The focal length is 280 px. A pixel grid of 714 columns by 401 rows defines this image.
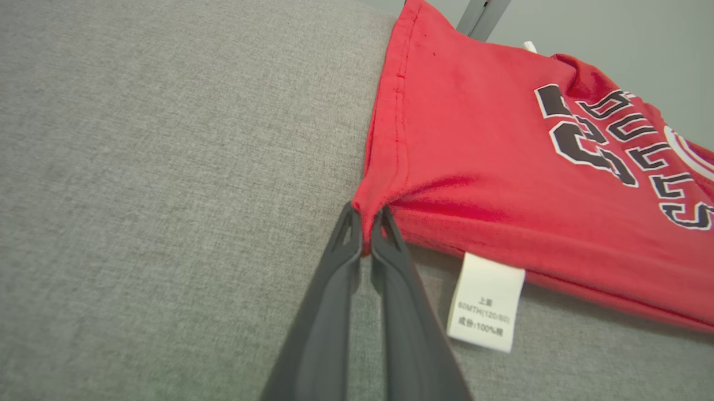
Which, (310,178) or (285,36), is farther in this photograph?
(285,36)

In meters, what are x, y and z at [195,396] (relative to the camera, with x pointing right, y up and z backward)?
(-0.049, -0.059, -0.084)

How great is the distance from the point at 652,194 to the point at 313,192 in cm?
25.3

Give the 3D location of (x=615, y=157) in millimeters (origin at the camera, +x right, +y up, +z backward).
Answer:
(212, 35, -221)

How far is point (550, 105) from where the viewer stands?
0.765 ft

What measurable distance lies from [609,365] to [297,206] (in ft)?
0.53

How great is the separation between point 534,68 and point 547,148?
115mm

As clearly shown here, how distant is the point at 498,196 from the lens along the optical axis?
0.470ft

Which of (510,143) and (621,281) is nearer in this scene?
(621,281)

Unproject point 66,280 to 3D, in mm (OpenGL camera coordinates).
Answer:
(-95, -26, -88)

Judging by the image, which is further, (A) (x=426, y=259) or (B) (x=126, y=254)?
(A) (x=426, y=259)

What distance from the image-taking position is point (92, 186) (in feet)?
0.35

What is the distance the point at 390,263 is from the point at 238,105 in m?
0.12

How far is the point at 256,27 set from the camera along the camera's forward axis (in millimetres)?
200

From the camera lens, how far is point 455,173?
0.474 ft

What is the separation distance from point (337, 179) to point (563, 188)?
14.5 cm

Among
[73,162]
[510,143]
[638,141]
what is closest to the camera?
[73,162]

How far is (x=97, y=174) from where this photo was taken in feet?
0.36

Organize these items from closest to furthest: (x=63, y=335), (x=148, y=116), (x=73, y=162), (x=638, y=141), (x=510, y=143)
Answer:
(x=63, y=335) < (x=73, y=162) < (x=148, y=116) < (x=510, y=143) < (x=638, y=141)

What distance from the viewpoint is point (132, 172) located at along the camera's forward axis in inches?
4.43

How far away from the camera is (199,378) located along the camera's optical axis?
0.09 metres

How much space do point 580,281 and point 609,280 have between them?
16 mm

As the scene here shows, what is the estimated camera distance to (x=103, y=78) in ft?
0.45
